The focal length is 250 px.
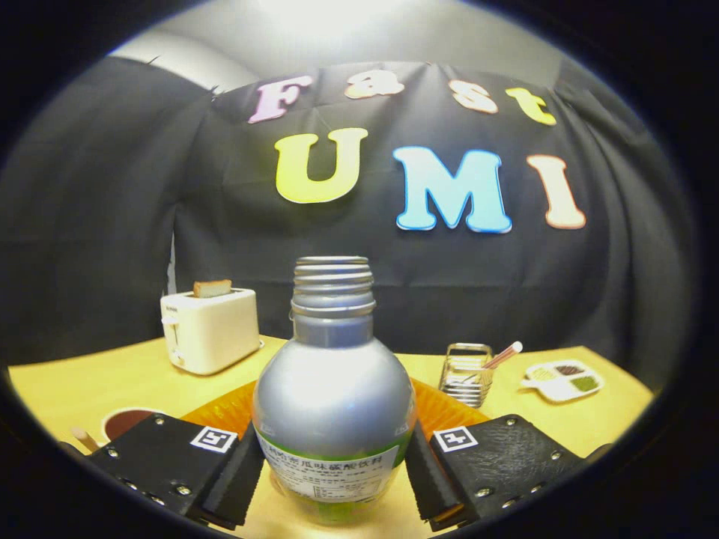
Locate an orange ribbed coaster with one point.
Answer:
[443,412]

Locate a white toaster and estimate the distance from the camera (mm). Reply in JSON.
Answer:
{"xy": [211, 330], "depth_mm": 362}

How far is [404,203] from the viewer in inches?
25.32

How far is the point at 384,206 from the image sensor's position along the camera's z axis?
25.73 inches

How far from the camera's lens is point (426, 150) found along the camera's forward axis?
2.075 feet

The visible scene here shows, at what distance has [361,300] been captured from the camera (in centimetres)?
8.2

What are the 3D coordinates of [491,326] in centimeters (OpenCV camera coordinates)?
(36.6, 17.1, 58.8)

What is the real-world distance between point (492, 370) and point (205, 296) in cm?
50.8

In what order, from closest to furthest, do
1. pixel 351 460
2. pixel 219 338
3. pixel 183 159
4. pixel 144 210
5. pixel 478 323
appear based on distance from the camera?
pixel 351 460
pixel 219 338
pixel 478 323
pixel 144 210
pixel 183 159

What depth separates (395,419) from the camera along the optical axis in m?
0.069

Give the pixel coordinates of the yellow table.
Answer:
(98, 382)

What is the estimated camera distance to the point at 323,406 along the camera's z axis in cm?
6.5

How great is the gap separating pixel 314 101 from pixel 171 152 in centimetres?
69.2

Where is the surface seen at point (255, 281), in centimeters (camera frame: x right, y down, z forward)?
(-32.5, 4.3, 72.2)

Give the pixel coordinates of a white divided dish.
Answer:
(563, 379)

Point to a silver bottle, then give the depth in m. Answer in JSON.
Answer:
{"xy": [333, 388], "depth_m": 0.068}

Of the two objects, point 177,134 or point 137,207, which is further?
point 177,134

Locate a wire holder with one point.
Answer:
[465,373]

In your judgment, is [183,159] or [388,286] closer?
[388,286]

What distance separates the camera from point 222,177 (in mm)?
770

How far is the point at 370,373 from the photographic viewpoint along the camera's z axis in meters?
0.075

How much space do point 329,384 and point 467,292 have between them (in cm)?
61.3

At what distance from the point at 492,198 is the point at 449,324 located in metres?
0.419
